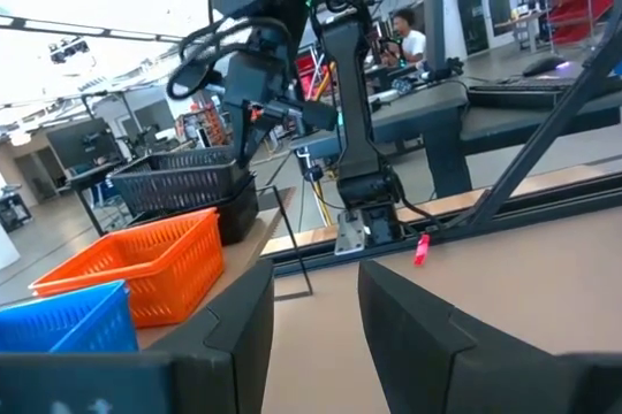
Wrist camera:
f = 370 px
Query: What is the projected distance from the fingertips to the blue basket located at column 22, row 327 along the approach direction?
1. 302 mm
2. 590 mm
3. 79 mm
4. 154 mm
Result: 4.
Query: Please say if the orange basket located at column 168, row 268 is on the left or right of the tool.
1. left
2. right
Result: 1.
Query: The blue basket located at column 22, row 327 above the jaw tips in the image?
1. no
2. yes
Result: 1.
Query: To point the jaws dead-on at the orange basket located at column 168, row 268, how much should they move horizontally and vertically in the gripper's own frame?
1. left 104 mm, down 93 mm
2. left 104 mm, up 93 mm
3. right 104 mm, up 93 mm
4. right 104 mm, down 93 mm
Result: 1.
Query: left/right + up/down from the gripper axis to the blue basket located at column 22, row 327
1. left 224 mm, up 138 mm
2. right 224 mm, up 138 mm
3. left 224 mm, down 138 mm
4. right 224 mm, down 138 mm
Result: 3.
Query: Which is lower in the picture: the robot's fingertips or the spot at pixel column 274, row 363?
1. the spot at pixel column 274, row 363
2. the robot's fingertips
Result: 1.
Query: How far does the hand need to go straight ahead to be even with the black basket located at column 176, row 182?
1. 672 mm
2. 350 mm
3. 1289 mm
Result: 2.
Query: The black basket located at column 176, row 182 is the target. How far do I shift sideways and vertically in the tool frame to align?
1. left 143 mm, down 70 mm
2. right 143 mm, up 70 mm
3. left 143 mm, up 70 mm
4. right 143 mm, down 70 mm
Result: 1.
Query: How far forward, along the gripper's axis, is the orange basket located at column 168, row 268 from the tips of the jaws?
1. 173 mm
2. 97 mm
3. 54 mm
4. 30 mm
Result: 1.
